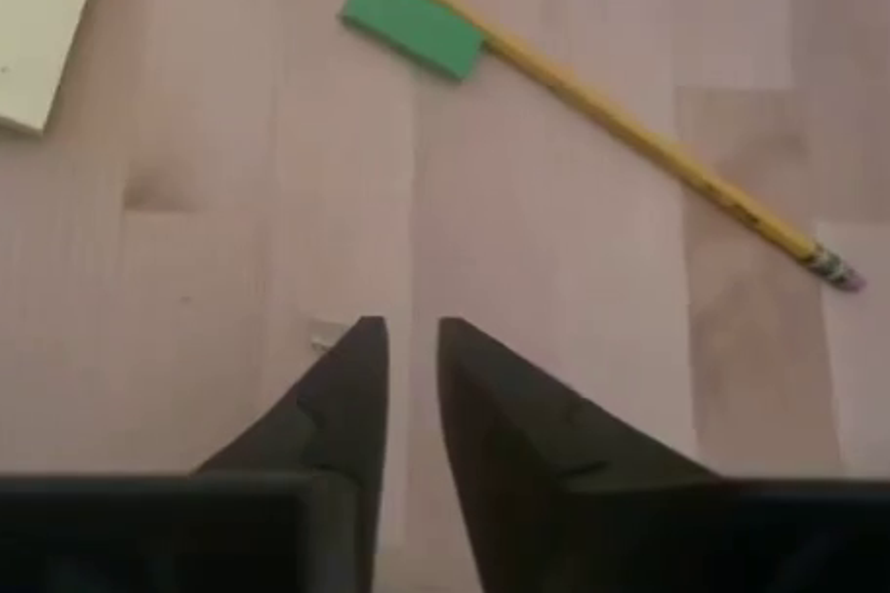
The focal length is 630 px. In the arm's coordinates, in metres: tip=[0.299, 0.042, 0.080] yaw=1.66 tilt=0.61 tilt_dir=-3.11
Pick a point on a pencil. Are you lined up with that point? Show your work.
Pencil: pixel (816, 258)
Where the gripper would land if it went straight down: (380, 374)
Offset right in the picture ≈ 0.145 m
Offset up in the picture ≈ 0.038 m
Picture right, in the arm's axes = (cos(yaw), sin(yaw)) = (cos(1.66), sin(1.66)) = (-0.089, 0.996)
Picture up, in the arm's axes = (-sin(yaw), cos(yaw)) = (-0.996, -0.089)
Move = offset right * picture right + offset up * picture up = 0.145 * (-0.089, 0.996) + 0.038 * (-0.996, -0.089) = (-0.051, 0.141) m
Goal = tip + move = (0.299, 0.042) + (-0.051, 0.141) = (0.248, 0.183) m
Distance to move = sqrt((-0.051)^2 + 0.141^2) = 0.150 m
Lined up (within 0.02 m)? 0.150 >= 0.02, so no
